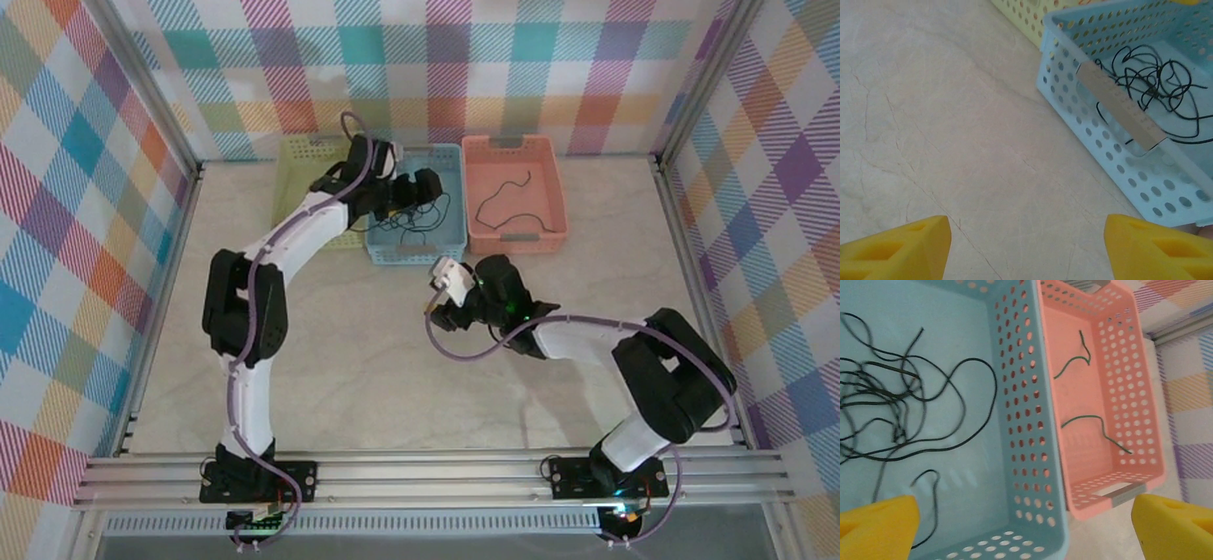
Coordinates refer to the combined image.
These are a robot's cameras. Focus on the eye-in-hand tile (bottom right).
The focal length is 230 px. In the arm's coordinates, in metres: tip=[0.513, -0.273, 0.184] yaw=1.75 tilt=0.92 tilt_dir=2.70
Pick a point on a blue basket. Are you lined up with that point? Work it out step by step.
Blue basket: pixel (1026, 426)
Going straight down, the gripper lands at: (925, 492)
Offset right in the picture ≈ 0.079 m
Offset up in the picture ≈ 0.063 m
Picture right, in the arm's axes = (cos(yaw), sin(yaw)) = (cos(1.75), sin(1.75)) = (-0.178, 0.984)
Picture up, in the arm's axes = (-sin(yaw), cos(yaw)) = (-0.984, -0.178)
Move = offset right × picture right + offset up × picture up = 0.079 × (-0.178, 0.984) + 0.063 × (-0.984, -0.178) = (-0.076, 0.067) m
New position = tip + move = (0.513, -0.273) + (-0.076, 0.067) = (0.437, -0.206) m
Length of the move = √((-0.076)² + 0.067²) = 0.101 m
Lined up (within 0.02 m)? 0.101 ≥ 0.02, so no
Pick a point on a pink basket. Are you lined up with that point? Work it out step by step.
Pink basket: pixel (1131, 385)
Going straight down, the gripper lands at: (925, 492)
Offset right in the picture ≈ 0.279 m
Offset up in the picture ≈ 0.152 m
Picture right, in the arm's axes = (cos(yaw), sin(yaw)) = (cos(1.75), sin(1.75)) = (-0.178, 0.984)
Picture up, in the arm's axes = (-sin(yaw), cos(yaw)) = (-0.984, -0.178)
Move = offset right × picture right + offset up × picture up = 0.279 × (-0.178, 0.984) + 0.152 × (-0.984, -0.178) = (-0.199, 0.247) m
New position = tip + move = (0.513, -0.273) + (-0.199, 0.247) = (0.314, -0.026) m
Length of the move = √((-0.199)² + 0.247²) = 0.317 m
Lined up (within 0.02 m)? 0.317 ≥ 0.02, so no
